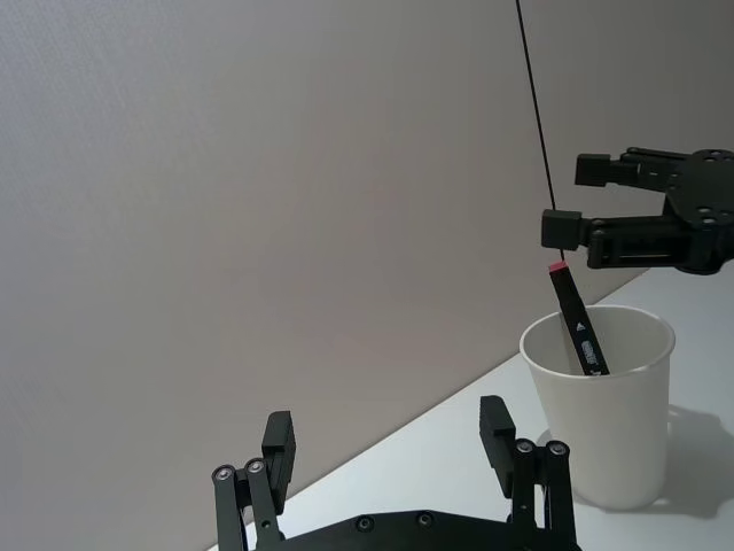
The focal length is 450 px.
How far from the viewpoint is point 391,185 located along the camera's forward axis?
396 mm

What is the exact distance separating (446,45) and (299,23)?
13.9 cm

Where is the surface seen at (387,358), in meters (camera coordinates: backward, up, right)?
(-0.414, -0.081, 0.016)

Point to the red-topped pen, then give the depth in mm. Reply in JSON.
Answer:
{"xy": [576, 327], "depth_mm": 305}

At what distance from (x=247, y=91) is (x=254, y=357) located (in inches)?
7.93

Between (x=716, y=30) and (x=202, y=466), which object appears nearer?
(x=202, y=466)

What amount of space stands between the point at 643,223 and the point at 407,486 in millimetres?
266

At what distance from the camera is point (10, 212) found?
27.2cm

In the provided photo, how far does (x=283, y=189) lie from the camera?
0.351 m

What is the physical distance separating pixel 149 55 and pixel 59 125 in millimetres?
73

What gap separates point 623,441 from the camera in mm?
263

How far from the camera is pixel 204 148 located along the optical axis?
1.053ft

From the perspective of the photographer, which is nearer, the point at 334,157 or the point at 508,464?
the point at 508,464

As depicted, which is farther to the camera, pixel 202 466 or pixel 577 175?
pixel 202 466

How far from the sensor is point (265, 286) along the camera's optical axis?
1.158 feet

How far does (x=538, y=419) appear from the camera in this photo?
394 millimetres

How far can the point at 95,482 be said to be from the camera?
0.310m

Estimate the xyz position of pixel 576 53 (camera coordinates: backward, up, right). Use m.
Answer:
(-0.478, 0.231, 0.221)
